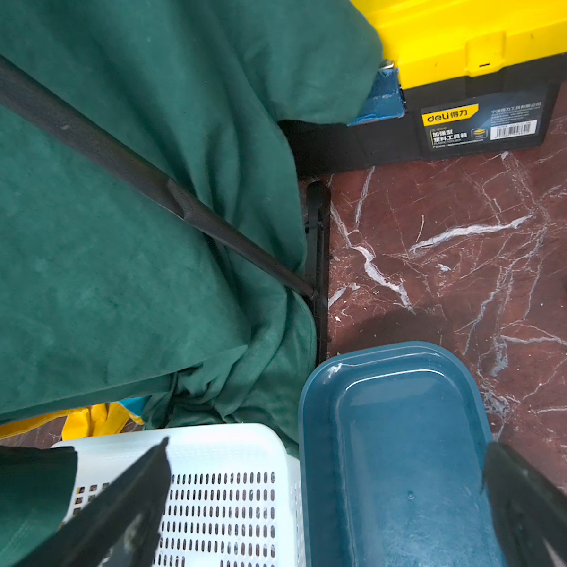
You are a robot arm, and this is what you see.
**Report the distance the blue tray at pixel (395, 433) lies ahead of the fingertips along the gripper's heading. Give it in cm. A rough figure will do.**
16 centimeters

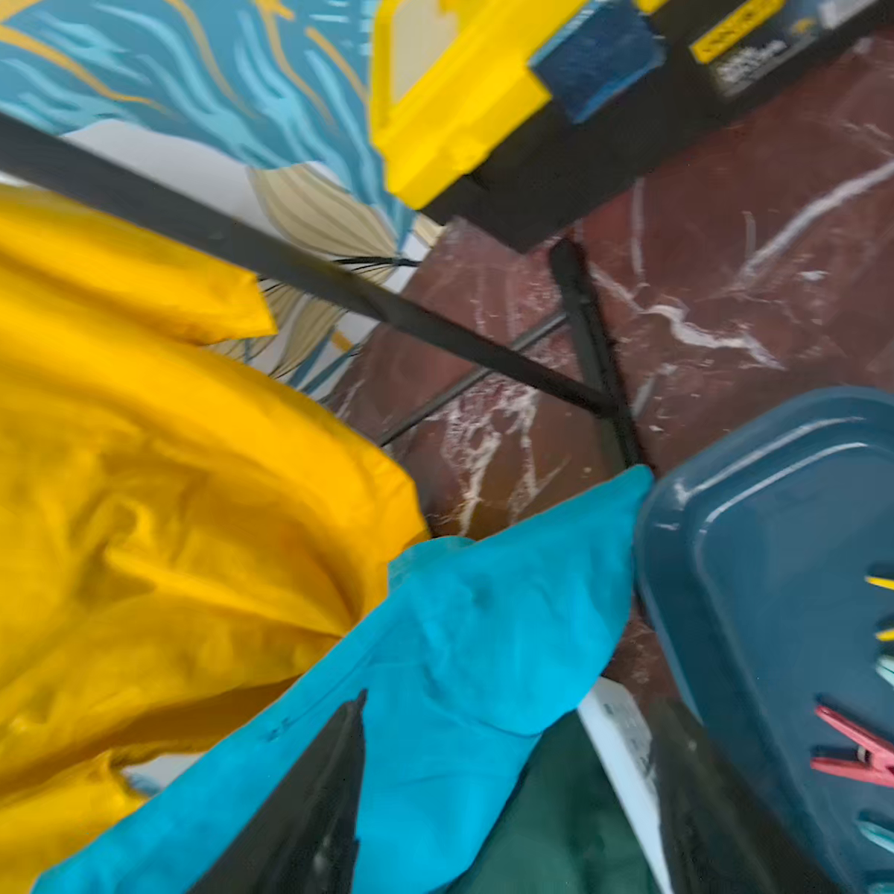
**Report the distance the red clothespin lies ahead of the fingertips along the gripper's heading. Give it in cm. A rough figure will do.**
10 centimeters

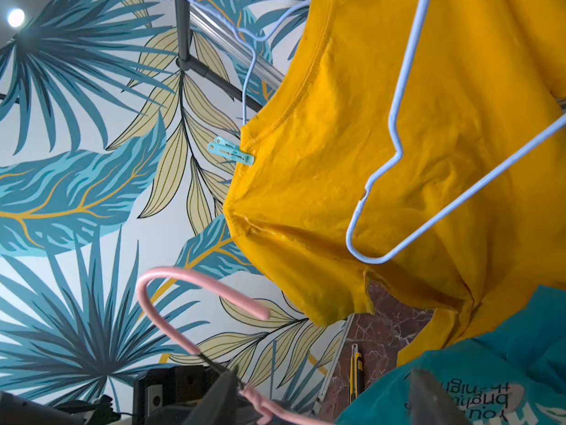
**Report the distance the golden yellow t-shirt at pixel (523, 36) lies ahead of the fingertips along the gripper's heading. Give it in cm. A rough figure will do.**
29 centimeters

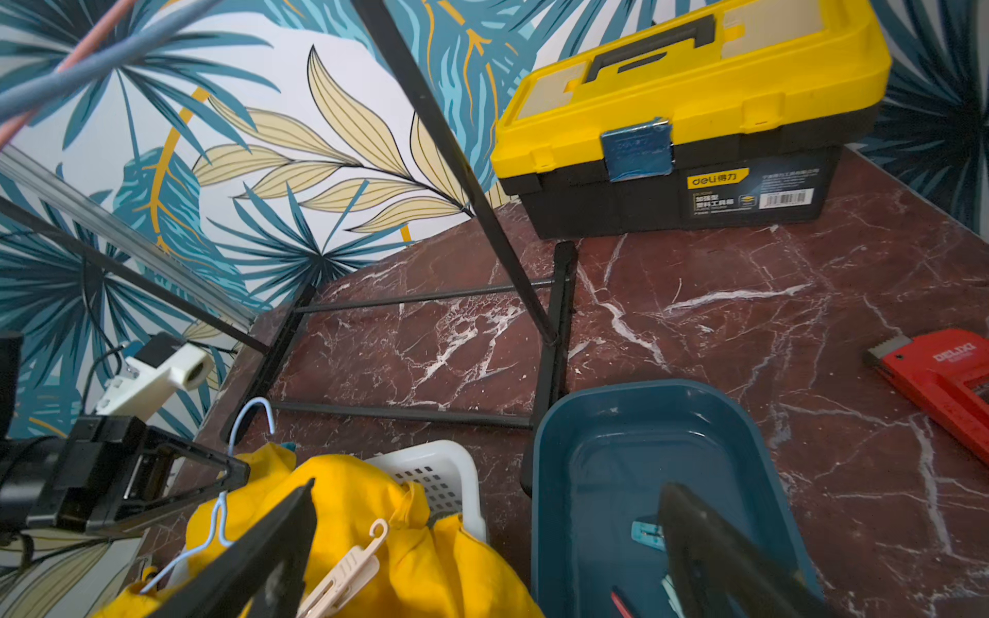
**Report the distance the tan clothespin lies ahead of the fingertips along the gripper's heading. Give it in cm. A rough figure will do.**
6 centimeters

